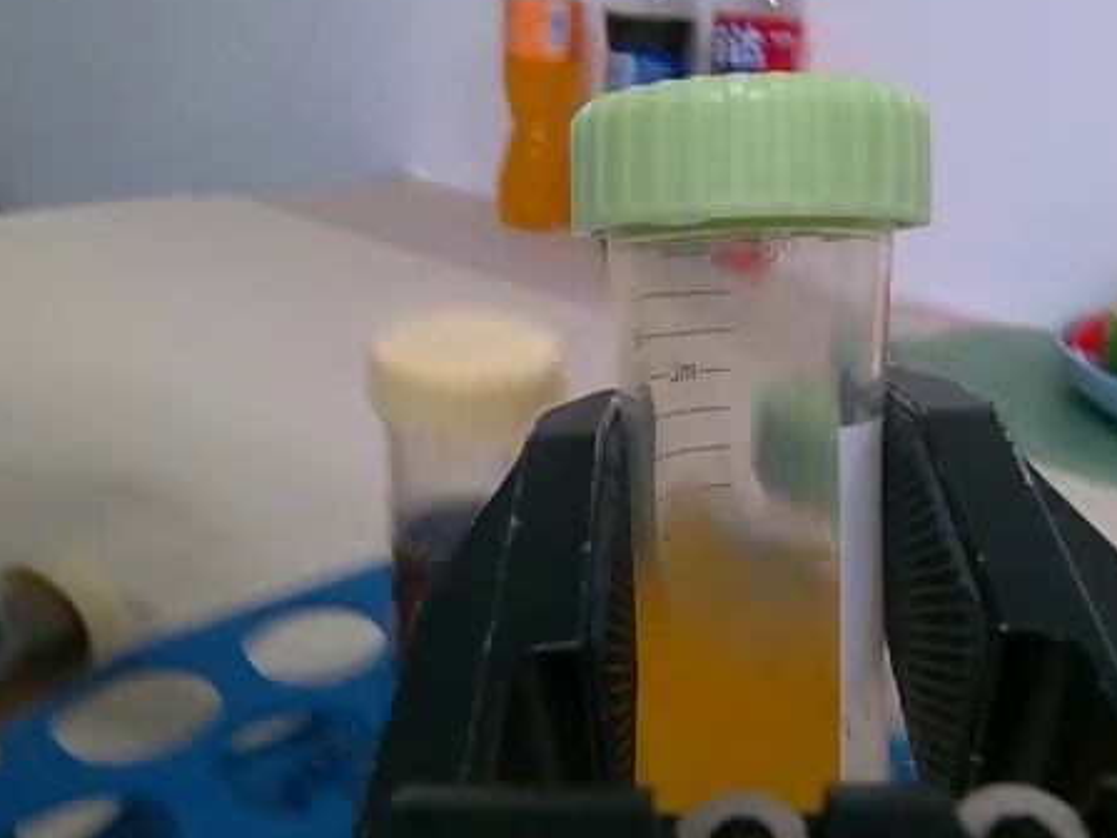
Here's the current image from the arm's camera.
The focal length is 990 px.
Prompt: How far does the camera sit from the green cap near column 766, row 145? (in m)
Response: about 0.084 m

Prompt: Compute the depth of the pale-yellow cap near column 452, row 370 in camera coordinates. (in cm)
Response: about 16.4 cm

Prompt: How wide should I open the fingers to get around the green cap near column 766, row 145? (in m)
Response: about 0.013 m

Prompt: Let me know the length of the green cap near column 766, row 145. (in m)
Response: about 0.034 m

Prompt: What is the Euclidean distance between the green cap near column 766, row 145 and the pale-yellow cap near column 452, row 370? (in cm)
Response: about 9.3 cm

